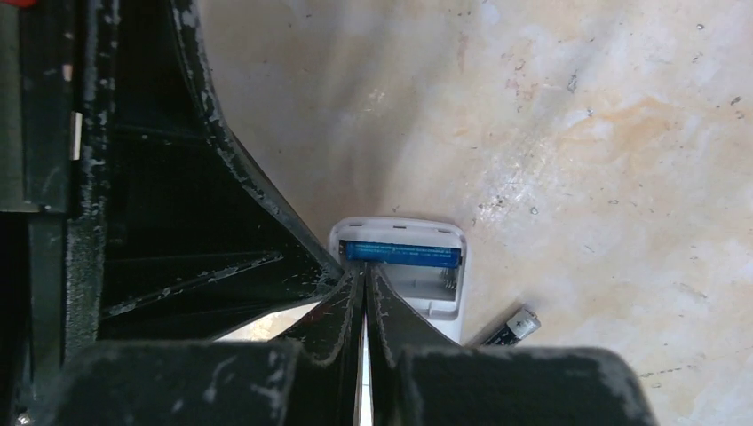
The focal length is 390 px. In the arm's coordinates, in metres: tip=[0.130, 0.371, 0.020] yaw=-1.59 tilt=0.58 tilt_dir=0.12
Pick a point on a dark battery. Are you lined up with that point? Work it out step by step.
Dark battery: at (524, 323)
Spot straight below the gripper: (369, 258)
Offset right in the picture ≈ 0.063 m
Offset up in the picture ≈ -0.023 m
Picture right, in the arm's axes = (cos(yaw), sin(yaw)) = (cos(-1.59), sin(-1.59)) = (-0.019, -1.000)
Picture up, in the arm's axes = (-sin(yaw), cos(yaw)) = (1.000, -0.019)
Move = offset right * picture right + offset up * picture up = 0.063 * (-0.019, -1.000) + (-0.023) * (1.000, -0.019) = (-0.024, -0.063) m
New position = tip + move = (0.130, 0.371) + (-0.024, -0.063) = (0.106, 0.308) m
Length of the move = sqrt((-0.024)^2 + (-0.063)^2) = 0.067 m
Lined up (within 0.02 m)? 0.067 >= 0.02, so no
